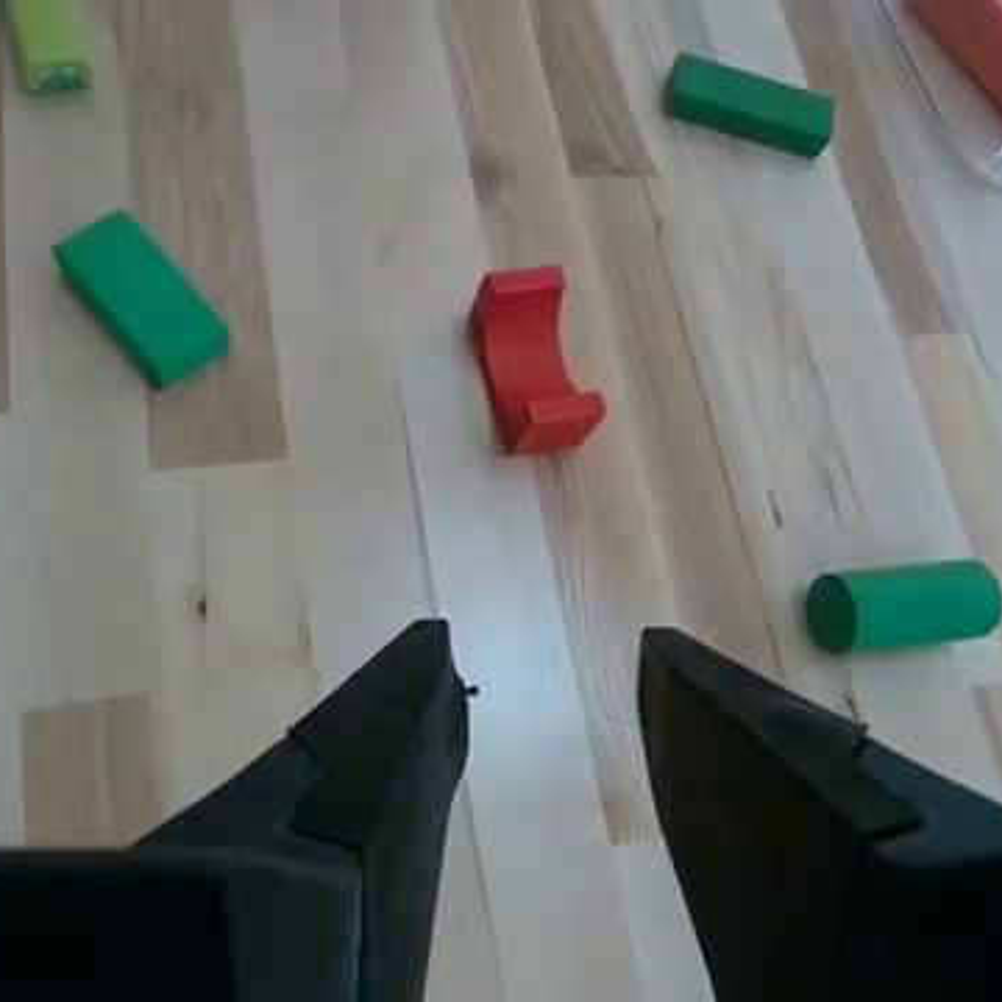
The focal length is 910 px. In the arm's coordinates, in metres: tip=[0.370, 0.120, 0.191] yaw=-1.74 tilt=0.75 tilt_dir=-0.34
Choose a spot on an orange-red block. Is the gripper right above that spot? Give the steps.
Orange-red block: pixel (546, 416)
Going straight down, the gripper lands at: (403, 785)
Offset right in the image: about 0.043 m
Offset up in the image: about 0.118 m
Image right, in the arm's axes = (cos(yaw), sin(yaw)) = (cos(-1.74), sin(-1.74)) = (-0.168, -0.986)
Image up, in the arm's axes = (-sin(yaw), cos(yaw)) = (0.986, -0.168)
Move = offset right * image right + offset up * image up = 0.043 * (-0.168, -0.986) + 0.118 * (0.986, -0.168) = (0.109, -0.062) m
New position = tip + move = (0.370, 0.120) + (0.109, -0.062) = (0.479, 0.058) m
Length of the move = sqrt(0.109^2 + (-0.062)^2) = 0.125 m
Lined up (within 0.02 m)? 0.125 >= 0.02, so no
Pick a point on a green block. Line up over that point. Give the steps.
Green block: pixel (137, 293)
Going straight down, the gripper lands at: (403, 785)
Offset right in the image: about -0.098 m
Offset up in the image: about 0.158 m
Image right, in the arm's axes = (cos(yaw), sin(yaw)) = (cos(-1.74), sin(-1.74)) = (-0.168, -0.986)
Image up, in the arm's axes = (-sin(yaw), cos(yaw)) = (0.986, -0.168)
Move = offset right * image right + offset up * image up = -0.098 * (-0.168, -0.986) + 0.158 * (0.986, -0.168) = (0.172, 0.070) m
New position = tip + move = (0.370, 0.120) + (0.172, 0.070) = (0.542, 0.190) m
Length of the move = sqrt(0.172^2 + 0.070^2) = 0.186 m
Lined up already (within 0.02 m)? 0.186 >= 0.02, so no
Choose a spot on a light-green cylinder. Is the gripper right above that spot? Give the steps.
Light-green cylinder: pixel (925, 602)
Going straight down, the gripper lands at: (403, 785)
Offset right in the image: about 0.179 m
Offset up in the image: about 0.061 m
Image right, in the arm's axes = (cos(yaw), sin(yaw)) = (cos(-1.74), sin(-1.74)) = (-0.168, -0.986)
Image up, in the arm's axes = (-sin(yaw), cos(yaw)) = (0.986, -0.168)
Move = offset right * image right + offset up * image up = 0.179 * (-0.168, -0.986) + 0.061 * (0.986, -0.168) = (0.030, -0.187) m
New position = tip + move = (0.370, 0.120) + (0.030, -0.187) = (0.400, -0.067) m
Length of the move = sqrt(0.030^2 + (-0.187)^2) = 0.189 m
Lined up (within 0.02 m)? 0.189 >= 0.02, so no
